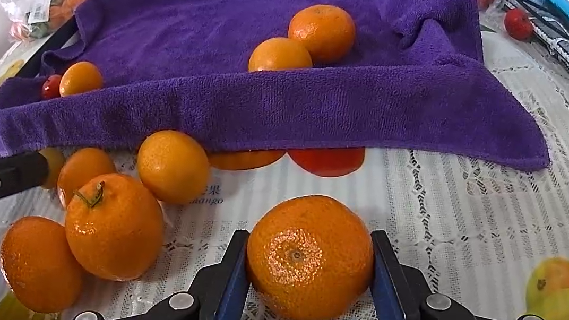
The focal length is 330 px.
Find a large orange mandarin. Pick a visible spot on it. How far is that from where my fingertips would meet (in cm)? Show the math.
Where the fingertips would meet: at (312, 247), depth: about 12.9 cm
Large orange mandarin: at (310, 258), depth: about 9.2 cm
Forward = object depth - fingertip depth = 9.2 - 12.9 = -3.7 cm
Right of the fingertips: about -0.1 cm
Down from the fingertips: about -0.7 cm
Total distance = sqrt(forward^2 + right^2 + down^2) = sqrt((-3.7)^2 + (-0.1)^2 + (-0.7)^2) = 3.8 cm
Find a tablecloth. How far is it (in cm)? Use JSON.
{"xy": [516, 221], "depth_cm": 12.6}
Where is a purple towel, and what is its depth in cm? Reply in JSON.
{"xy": [251, 93], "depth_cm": 14.4}
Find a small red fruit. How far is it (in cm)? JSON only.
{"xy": [50, 86], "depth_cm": 19.0}
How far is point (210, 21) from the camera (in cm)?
25.6
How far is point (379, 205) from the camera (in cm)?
13.8
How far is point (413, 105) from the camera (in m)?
0.142
